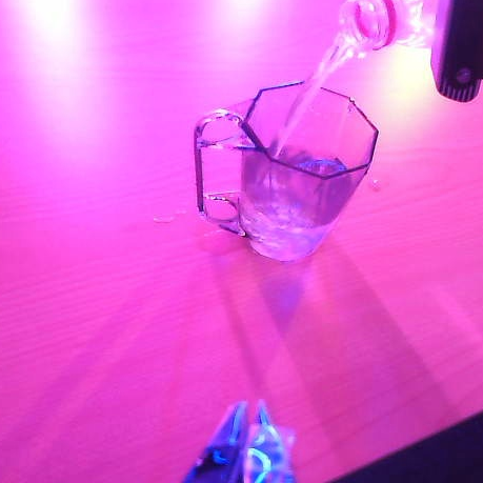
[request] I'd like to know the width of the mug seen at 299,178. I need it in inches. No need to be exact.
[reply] about 4in
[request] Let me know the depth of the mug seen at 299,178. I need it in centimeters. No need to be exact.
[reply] about 27cm
